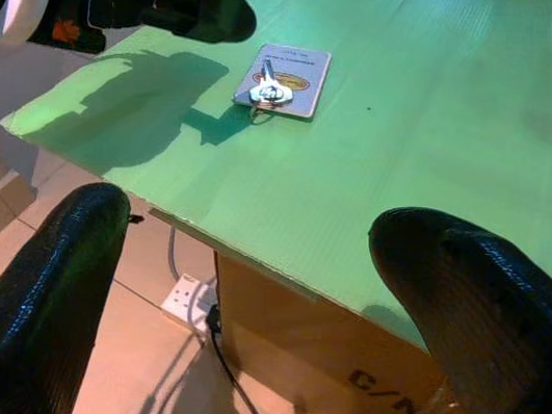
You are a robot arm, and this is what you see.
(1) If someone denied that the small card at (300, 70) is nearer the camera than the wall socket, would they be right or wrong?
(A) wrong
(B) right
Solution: A
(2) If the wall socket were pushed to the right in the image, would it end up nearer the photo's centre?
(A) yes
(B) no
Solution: A
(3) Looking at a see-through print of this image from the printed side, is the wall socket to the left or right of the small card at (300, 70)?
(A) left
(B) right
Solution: A
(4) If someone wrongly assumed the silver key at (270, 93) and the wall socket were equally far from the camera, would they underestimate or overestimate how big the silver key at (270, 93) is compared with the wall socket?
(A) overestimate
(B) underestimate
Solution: A
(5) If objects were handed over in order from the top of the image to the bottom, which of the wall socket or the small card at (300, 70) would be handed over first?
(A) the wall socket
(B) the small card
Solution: B
